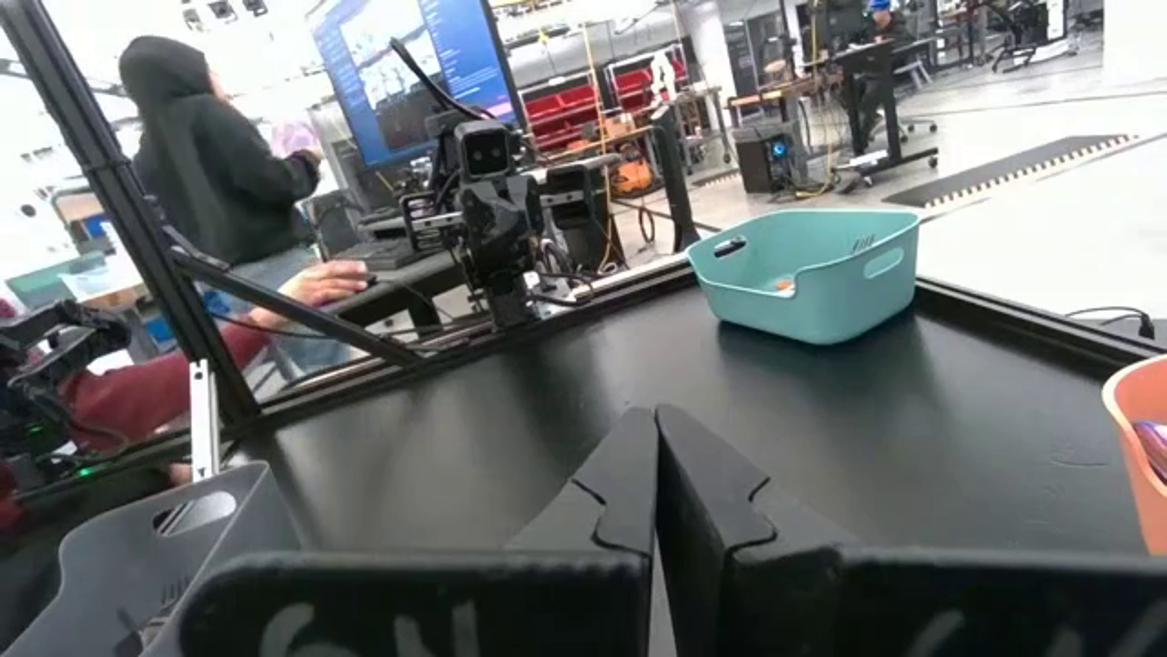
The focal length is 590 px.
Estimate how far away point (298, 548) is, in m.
0.43
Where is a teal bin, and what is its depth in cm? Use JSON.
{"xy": [805, 272], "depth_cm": 48.3}
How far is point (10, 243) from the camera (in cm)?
288.9
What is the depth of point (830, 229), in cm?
61.3
